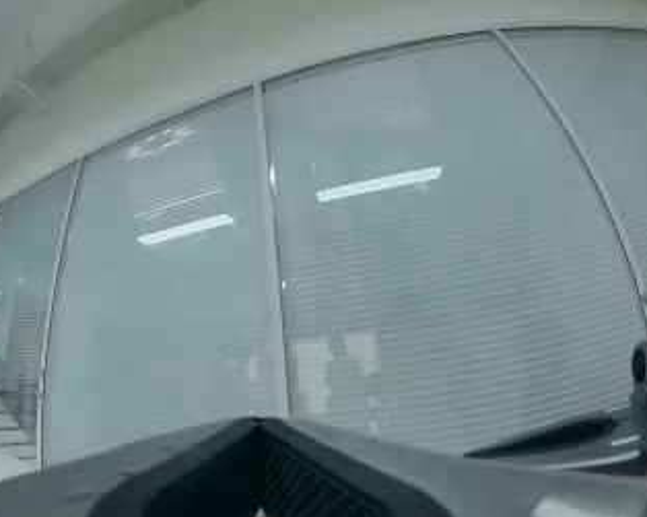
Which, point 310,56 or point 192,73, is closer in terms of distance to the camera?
point 310,56

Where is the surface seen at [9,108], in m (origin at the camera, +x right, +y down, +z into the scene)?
(-2.648, -1.379, 1.688)

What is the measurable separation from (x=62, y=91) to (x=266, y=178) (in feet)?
6.89

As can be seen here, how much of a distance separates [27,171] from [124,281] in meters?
1.40

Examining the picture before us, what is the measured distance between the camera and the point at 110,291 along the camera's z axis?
101.6cm

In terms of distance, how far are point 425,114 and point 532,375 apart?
2.846 feet

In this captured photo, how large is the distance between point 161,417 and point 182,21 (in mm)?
2223

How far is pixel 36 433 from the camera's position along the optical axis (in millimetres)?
839

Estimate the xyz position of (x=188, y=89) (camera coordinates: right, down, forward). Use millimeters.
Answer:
(-624, -839, 1307)

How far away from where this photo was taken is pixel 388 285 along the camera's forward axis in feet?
2.90

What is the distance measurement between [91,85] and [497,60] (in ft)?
7.62

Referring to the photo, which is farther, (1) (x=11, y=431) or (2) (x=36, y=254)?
(2) (x=36, y=254)

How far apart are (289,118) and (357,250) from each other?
1.961 ft

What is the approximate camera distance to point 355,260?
921 mm

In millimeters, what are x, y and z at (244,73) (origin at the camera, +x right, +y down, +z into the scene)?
(-330, -855, 1267)

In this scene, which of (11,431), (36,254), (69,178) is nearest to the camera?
(11,431)

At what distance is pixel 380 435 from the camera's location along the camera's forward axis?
0.75 m

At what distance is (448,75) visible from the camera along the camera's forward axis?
1.09 m

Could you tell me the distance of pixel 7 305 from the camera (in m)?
1.10

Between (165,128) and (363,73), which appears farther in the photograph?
(165,128)

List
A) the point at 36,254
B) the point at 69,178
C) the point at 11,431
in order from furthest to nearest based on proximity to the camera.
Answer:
the point at 69,178, the point at 36,254, the point at 11,431

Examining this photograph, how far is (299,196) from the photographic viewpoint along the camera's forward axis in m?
1.02

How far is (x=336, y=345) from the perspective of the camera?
0.85 meters
